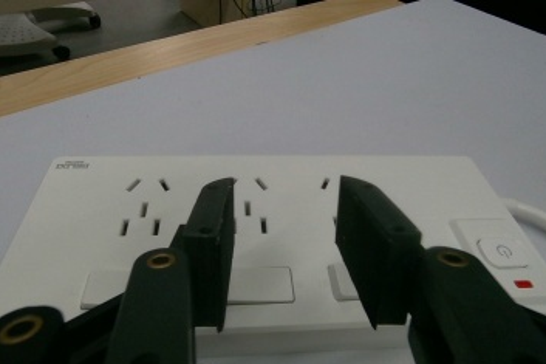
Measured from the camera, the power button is 5 inches away.
